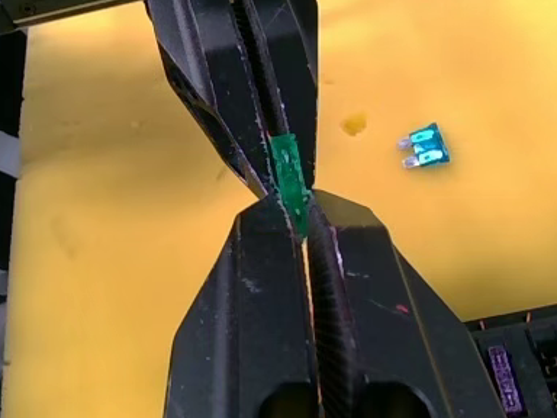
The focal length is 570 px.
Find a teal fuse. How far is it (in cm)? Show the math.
Location: (424, 150)
Edges: (402, 155), (444, 141)
Size in the image = sqrt((444 - 402)**2 + (155 - 141)**2) = 44 px
Actual size ~ 1.8 cm
Depth = focal length * actual size / size in the image = 570 * 1.8 / 44 = 23.3 cm
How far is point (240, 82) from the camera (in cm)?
10.8
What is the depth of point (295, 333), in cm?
6.3
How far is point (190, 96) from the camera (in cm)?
11.6
